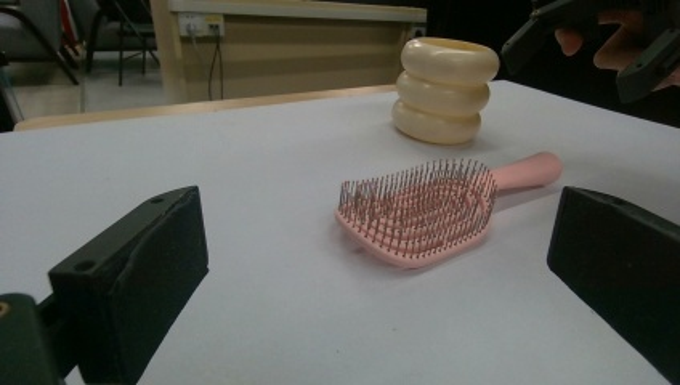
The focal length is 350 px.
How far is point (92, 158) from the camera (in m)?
0.298
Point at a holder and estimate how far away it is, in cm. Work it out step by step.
Location: (445, 89)
Opposite edges: (396, 83), (488, 99)
Apparent size = √((488 - 396)² + (99 - 83)²) = 93 px
Real size ≈ 9.9 cm
Distance = focal length · real size / apparent size = 350 · 9.9 / 93 = 37.3 cm
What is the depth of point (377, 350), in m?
0.163
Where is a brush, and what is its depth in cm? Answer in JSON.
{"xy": [425, 217], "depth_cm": 24.0}
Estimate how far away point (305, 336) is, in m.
0.166
